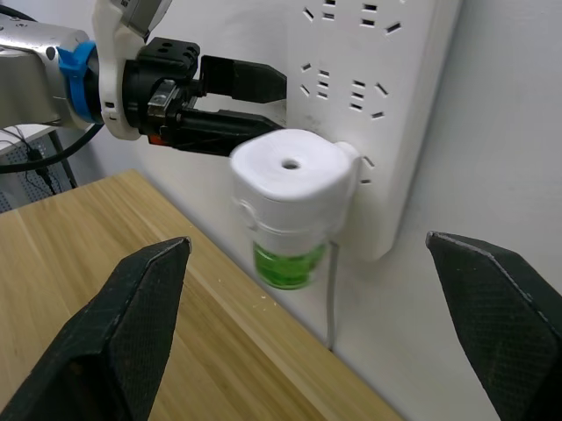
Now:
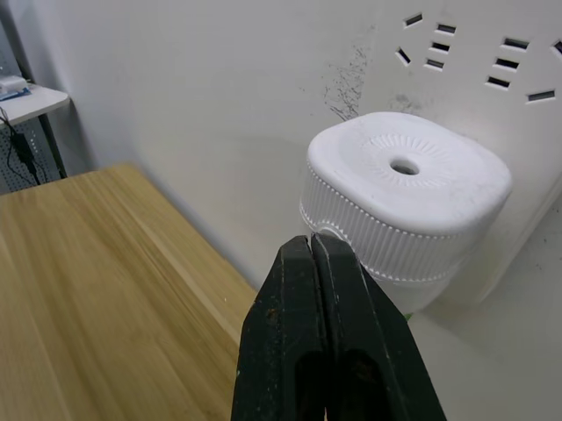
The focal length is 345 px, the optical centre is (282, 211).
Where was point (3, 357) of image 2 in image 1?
[43, 330]
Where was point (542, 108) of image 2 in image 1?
[379, 122]
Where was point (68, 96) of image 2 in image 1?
hidden
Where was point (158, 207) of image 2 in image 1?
[160, 207]
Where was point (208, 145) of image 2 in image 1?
hidden
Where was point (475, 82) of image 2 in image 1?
[344, 106]
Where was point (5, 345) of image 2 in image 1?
[43, 321]
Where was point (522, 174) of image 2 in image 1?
[378, 165]
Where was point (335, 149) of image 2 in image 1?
[248, 157]
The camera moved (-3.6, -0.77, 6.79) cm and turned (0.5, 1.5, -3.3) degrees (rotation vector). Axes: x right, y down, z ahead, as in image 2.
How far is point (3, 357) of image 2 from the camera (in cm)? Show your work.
Same point in image 1: (43, 330)
Lens distortion: small
Without the rotation = (43, 330) rotated by (-0.5, -1.5, 3.3) degrees = (22, 321)
Shift in y = 321 - 357 = -36 px
Pixels from centre = 321 - 211 = 110 px
Depth = (focal length * move down - pixels from centre * move ahead) / shift = (345 * (-0.77) - 110 * 6.79) / (-36) = (-265.65 - 746.9) / (-36) = -1012.55 / (-36) = 28.1 cm
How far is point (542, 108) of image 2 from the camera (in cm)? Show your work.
Same point in image 1: (379, 122)
Lens distortion: small
Without the rotation = (379, 122) rotated by (-0.5, -1.5, 3.3) degrees = (374, 131)
Shift in x = 374 - 542 = -168 px
Pixels from centre = 374 - 282 = 92 px
Depth = (focal length * move right - pixels from centre * move ahead) / shift = (345 * (-3.6) - 92 * 6.79) / (-168) = (-1242 - 624.68) / (-168) = -1866.68 / (-168) = 11.1 cm
